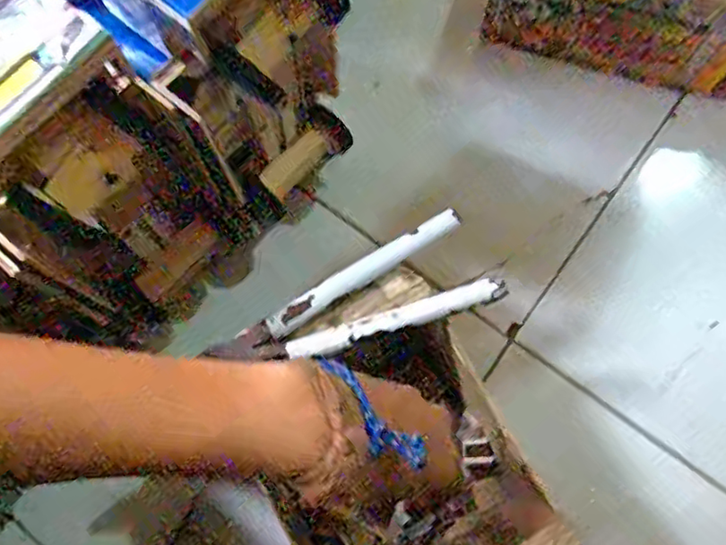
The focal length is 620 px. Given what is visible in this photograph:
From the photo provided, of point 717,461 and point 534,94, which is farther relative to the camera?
point 534,94

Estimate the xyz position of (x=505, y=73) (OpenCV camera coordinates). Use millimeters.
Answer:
(148, -206, 642)

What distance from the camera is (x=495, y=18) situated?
24.27 inches

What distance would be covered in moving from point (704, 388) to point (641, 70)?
0.316 m

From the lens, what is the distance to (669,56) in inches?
23.85

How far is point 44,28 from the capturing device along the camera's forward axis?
0.986 feet

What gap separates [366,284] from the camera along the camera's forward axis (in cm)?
42.0

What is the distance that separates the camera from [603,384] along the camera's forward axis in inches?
22.95

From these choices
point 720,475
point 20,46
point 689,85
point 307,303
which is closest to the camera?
point 20,46

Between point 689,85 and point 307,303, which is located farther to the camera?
point 689,85

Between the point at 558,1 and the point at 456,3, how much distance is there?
0.135 m

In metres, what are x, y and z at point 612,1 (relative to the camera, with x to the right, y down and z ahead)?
(0.237, -0.258, 0.588)

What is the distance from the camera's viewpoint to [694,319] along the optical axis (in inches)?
23.50

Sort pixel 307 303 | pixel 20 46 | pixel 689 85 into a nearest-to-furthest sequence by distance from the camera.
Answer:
1. pixel 20 46
2. pixel 307 303
3. pixel 689 85

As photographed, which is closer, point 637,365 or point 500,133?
point 637,365

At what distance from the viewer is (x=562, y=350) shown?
600 mm

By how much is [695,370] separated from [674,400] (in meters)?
0.036

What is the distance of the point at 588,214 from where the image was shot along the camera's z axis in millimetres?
621

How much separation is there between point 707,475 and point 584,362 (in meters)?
0.142

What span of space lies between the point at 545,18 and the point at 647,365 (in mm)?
350

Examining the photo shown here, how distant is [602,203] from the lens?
0.623 metres

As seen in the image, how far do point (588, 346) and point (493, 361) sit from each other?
0.097 metres

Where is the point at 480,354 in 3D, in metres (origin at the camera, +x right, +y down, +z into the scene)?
(0.112, 0.078, 0.589)
